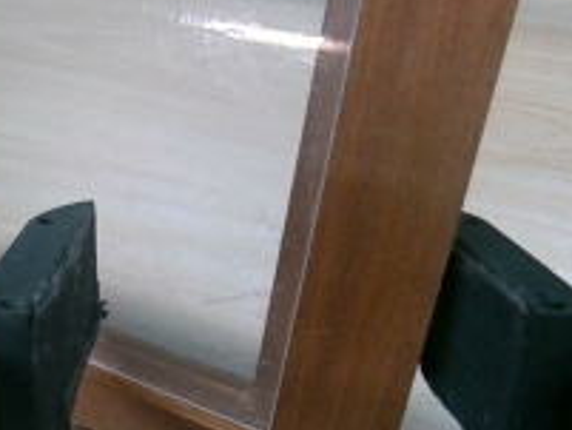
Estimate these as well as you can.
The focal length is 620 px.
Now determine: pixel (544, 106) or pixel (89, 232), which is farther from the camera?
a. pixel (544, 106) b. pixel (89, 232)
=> a
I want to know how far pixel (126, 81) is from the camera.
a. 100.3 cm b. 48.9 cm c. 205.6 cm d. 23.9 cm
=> d
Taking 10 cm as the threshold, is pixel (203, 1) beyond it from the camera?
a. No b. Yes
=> b
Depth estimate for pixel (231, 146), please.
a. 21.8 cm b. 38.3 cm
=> a
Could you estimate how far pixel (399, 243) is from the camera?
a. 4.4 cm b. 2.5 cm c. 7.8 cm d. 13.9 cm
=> c
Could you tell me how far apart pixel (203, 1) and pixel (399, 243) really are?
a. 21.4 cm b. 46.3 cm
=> a
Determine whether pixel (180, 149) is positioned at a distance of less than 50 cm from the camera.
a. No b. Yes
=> b
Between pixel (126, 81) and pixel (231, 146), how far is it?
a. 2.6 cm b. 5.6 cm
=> b
